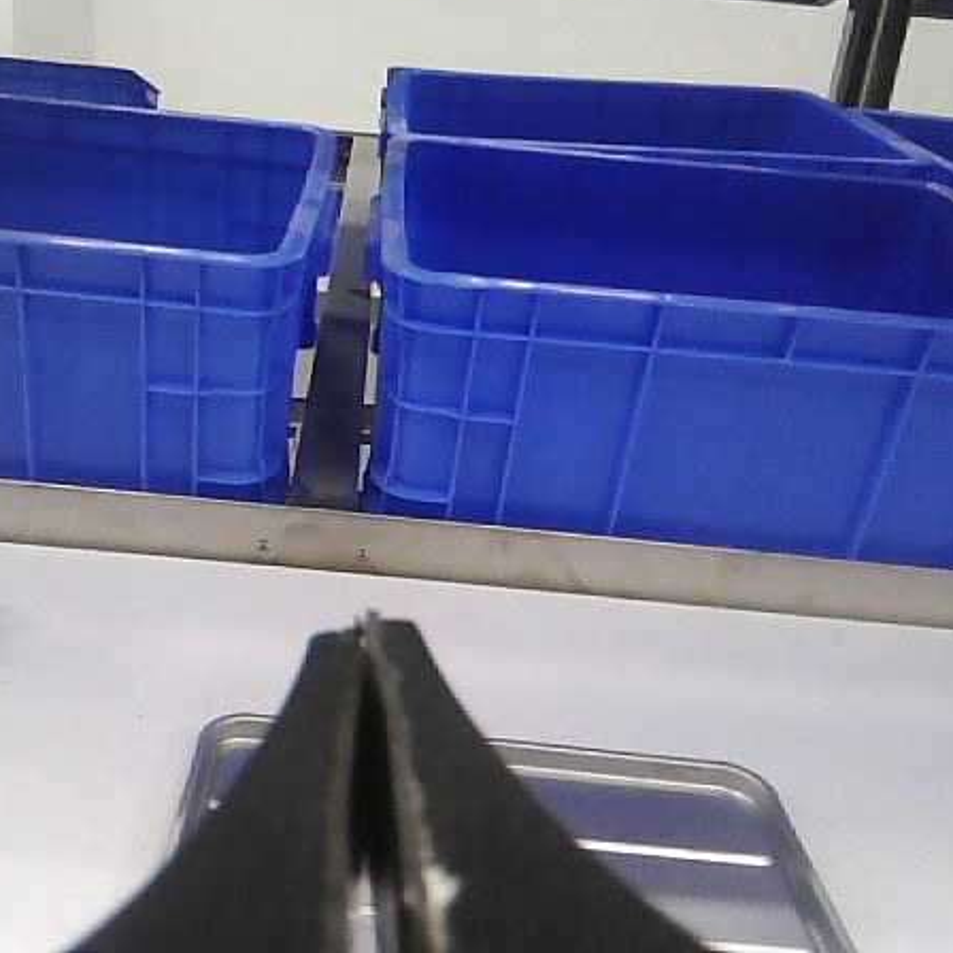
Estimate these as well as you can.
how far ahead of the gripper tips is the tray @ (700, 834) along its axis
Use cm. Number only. 22.7
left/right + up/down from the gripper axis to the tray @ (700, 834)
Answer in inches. right 5.2; down 8.7
